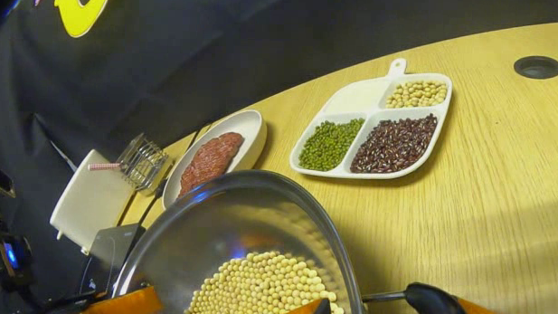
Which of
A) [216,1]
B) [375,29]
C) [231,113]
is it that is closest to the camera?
[375,29]

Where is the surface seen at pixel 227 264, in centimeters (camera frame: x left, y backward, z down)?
(5.5, -25.6, 11.0)

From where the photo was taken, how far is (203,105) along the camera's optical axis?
647mm

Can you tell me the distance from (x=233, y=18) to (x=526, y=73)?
0.47 meters

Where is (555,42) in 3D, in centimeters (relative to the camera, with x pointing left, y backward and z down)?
(-32.5, -21.8, -18.8)

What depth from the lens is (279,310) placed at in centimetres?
18.9

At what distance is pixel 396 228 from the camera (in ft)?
0.61

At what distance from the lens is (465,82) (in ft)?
0.86

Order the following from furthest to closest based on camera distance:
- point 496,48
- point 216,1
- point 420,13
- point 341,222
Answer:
point 216,1 > point 420,13 > point 496,48 > point 341,222

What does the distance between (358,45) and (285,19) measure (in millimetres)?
137

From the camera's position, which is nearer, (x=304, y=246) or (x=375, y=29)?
(x=304, y=246)

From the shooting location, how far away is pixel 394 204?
205 millimetres

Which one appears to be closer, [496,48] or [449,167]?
[449,167]

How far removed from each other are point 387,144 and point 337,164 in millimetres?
51

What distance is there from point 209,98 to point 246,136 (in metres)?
0.22

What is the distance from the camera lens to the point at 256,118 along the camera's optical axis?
0.46 meters

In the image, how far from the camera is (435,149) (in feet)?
0.71

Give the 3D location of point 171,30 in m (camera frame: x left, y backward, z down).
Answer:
(0.250, -0.524, -0.289)

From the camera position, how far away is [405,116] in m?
0.26

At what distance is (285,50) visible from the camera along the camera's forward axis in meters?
0.49

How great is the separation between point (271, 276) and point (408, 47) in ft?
1.37

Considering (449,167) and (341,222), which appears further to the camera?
(341,222)

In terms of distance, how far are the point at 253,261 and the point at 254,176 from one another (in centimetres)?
8.8
